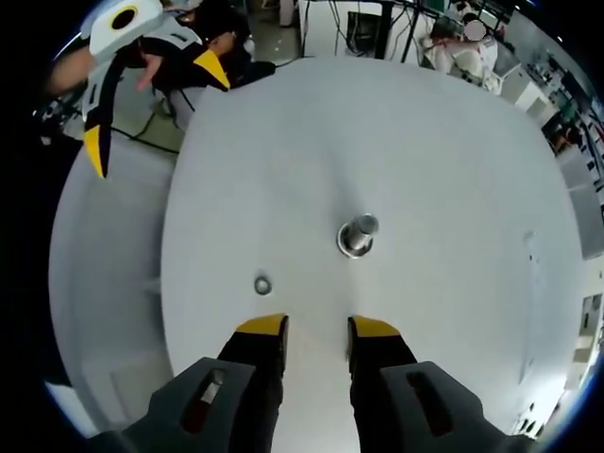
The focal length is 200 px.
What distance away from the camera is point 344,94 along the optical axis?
275 mm

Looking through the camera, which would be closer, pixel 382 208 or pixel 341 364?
pixel 341 364

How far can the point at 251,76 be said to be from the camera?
287 mm

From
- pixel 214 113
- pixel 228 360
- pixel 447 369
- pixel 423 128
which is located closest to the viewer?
pixel 228 360

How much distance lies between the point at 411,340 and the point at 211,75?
0.328 metres

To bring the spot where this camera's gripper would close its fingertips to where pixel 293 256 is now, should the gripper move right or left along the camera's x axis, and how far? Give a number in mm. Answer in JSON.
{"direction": "left", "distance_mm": 21}

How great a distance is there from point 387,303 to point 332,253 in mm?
79

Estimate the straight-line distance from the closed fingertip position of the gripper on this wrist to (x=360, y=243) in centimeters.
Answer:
7.5

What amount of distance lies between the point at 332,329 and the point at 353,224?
0.361ft

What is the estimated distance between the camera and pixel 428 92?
0.283 metres

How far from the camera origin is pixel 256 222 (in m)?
0.219

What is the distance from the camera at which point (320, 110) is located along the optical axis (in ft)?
0.866

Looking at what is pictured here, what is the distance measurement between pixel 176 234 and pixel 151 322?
13.2 centimetres

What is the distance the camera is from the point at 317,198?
0.733 feet

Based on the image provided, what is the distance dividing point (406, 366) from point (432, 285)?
16.9cm

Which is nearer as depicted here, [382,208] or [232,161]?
[382,208]

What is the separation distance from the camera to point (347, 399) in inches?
6.24

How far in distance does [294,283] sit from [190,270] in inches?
5.07

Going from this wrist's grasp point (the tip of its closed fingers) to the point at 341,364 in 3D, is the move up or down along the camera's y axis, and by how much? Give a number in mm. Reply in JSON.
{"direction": "down", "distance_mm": 77}

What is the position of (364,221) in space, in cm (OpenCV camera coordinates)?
(4.1, -0.7, 14.5)

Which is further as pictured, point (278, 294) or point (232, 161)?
point (232, 161)

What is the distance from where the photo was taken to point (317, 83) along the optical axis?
0.287 metres

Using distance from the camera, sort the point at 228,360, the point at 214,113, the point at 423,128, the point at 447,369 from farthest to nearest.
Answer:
the point at 214,113, the point at 423,128, the point at 447,369, the point at 228,360

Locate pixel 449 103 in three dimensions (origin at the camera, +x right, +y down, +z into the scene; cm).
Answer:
(29.1, -26.5, 27.6)

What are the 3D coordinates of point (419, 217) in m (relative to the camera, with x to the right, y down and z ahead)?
(0.130, -0.015, 0.212)

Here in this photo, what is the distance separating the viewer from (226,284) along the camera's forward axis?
0.201m

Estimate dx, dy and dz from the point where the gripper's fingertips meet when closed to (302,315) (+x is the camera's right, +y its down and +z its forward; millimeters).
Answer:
(-11, 24, 64)
